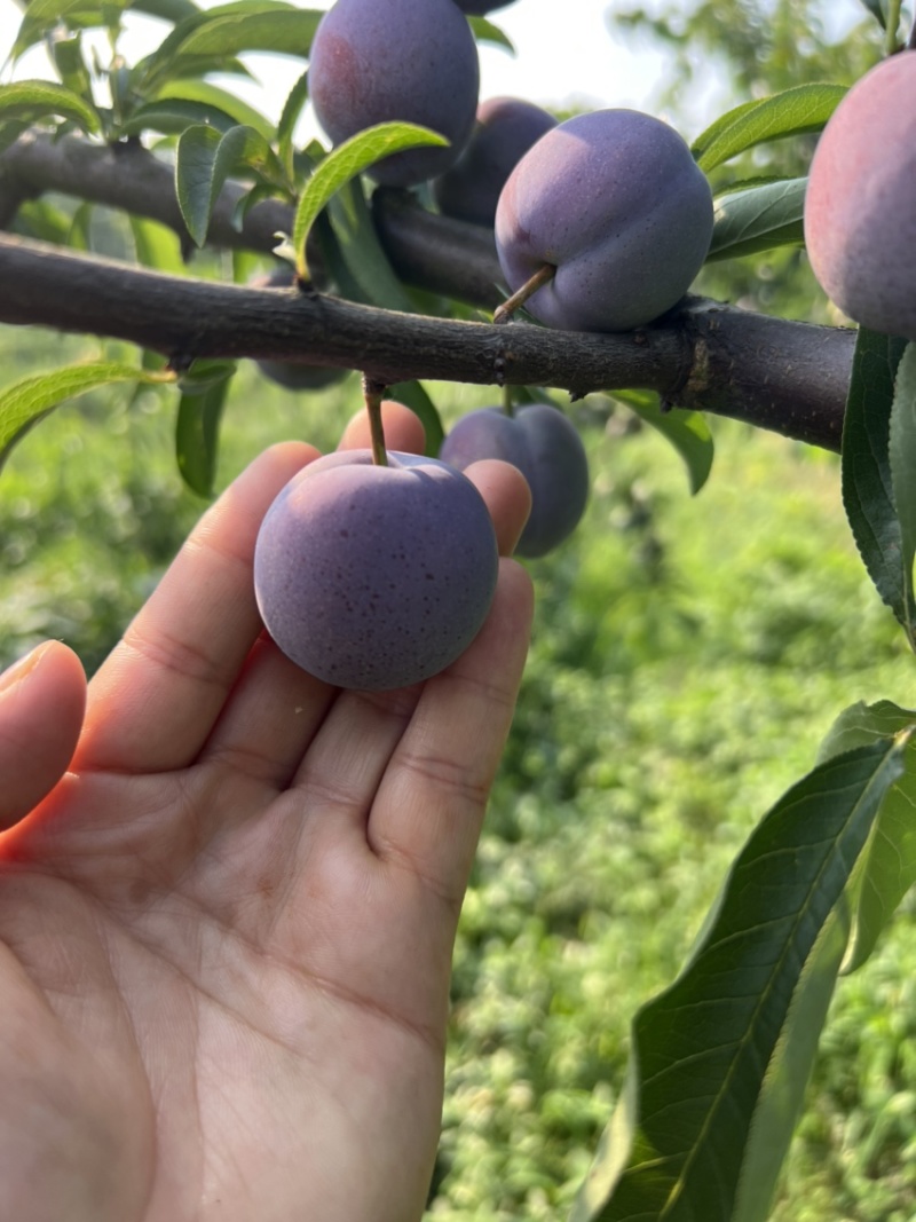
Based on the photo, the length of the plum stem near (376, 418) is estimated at 16 mm.
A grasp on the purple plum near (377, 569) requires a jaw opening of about 45 mm.
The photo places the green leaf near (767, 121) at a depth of 257 mm.
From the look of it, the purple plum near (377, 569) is 253 mm from the camera.
